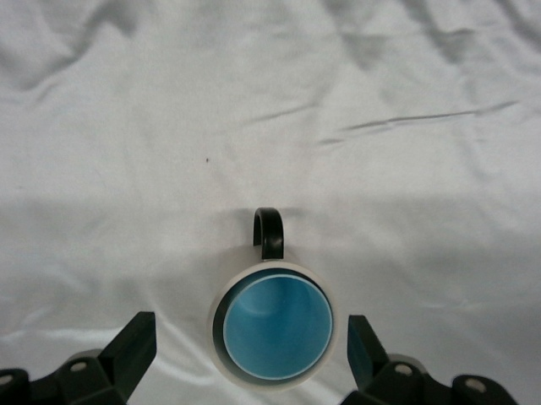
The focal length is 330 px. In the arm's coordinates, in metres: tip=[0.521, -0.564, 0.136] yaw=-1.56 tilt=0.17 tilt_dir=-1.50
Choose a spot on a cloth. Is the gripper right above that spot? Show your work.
Cloth: at (380, 121)
Going straight down, the gripper lands at: (243, 292)
Error right in the image ≈ 0.141 m
Error up in the image ≈ 0.129 m
Image right, in the arm's axes = (cos(yaw), sin(yaw)) = (cos(-1.56), sin(-1.56)) = (0.011, -1.000)
Image up, in the arm's axes = (-sin(yaw), cos(yaw)) = (1.000, 0.011)
Move = error right × image right + error up × image up = 0.141 × (0.011, -1.000) + 0.129 × (1.000, 0.011) = (0.131, -0.140) m
Goal = tip + move = (0.521, -0.564) + (0.131, -0.140) = (0.652, -0.704) m
Distance to move = √(0.131² + (-0.140)²) = 0.192 m
Lined up (within 0.02 m)? 0.192 ≥ 0.02, so no
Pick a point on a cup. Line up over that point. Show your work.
Cup: at (271, 316)
Going straight down, the gripper lands at: (243, 292)
Error right in the image ≈ 0.031 m
Error up in the image ≈ -0.053 m
Image right, in the arm's axes = (cos(yaw), sin(yaw)) = (cos(-1.56), sin(-1.56)) = (0.011, -1.000)
Image up, in the arm's axes = (-sin(yaw), cos(yaw)) = (1.000, 0.011)
Move = error right × image right + error up × image up = 0.031 × (0.011, -1.000) + (-0.053) × (1.000, 0.011) = (-0.053, -0.032) m
Goal = tip + move = (0.521, -0.564) + (-0.053, -0.032) = (0.468, -0.596) m
Distance to move = √((-0.053)² + (-0.032)²) = 0.062 m
Lined up before moving (within 0.02 m)? 0.062 ≥ 0.02, so no
